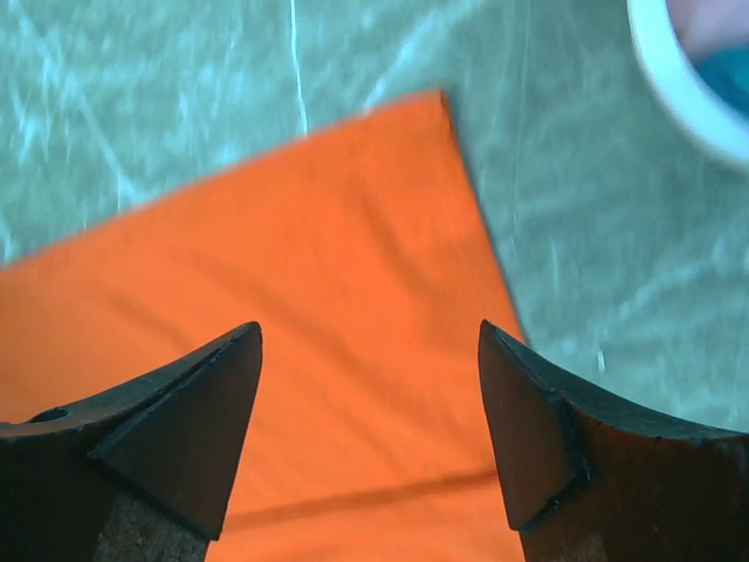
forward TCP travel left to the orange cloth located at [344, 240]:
11 centimetres
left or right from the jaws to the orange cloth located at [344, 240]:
Left
